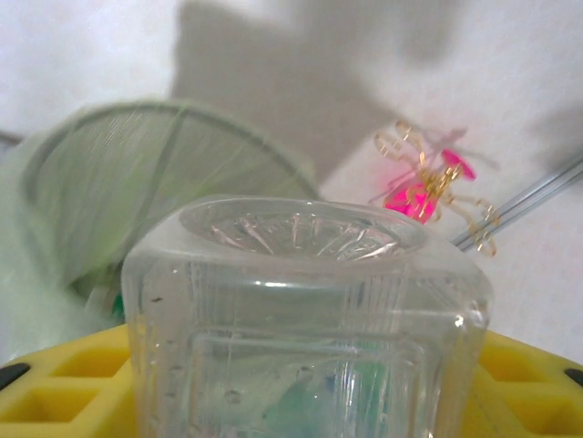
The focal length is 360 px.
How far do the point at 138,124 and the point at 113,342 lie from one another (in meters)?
0.296

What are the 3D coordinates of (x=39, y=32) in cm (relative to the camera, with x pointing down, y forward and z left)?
(-23.2, 44.4, 31.5)

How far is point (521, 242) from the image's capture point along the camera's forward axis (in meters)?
0.811

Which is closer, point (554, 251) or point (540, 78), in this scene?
point (540, 78)

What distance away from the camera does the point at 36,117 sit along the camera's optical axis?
53.4 cm

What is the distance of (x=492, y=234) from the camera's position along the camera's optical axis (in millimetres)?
873

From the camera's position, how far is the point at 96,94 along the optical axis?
0.514m

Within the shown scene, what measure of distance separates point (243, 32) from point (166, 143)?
0.208m

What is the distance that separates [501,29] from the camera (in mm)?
501

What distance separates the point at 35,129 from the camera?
1.801 feet

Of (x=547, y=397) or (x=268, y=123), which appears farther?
(x=268, y=123)

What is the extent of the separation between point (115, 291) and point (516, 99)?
2.306 ft

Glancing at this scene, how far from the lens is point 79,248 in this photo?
0.404m

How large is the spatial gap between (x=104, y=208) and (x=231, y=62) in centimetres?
26.6

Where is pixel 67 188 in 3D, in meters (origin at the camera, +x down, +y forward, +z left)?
(-0.026, 0.320, 0.201)

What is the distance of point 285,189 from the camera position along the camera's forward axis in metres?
0.396

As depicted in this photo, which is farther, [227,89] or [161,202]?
[227,89]
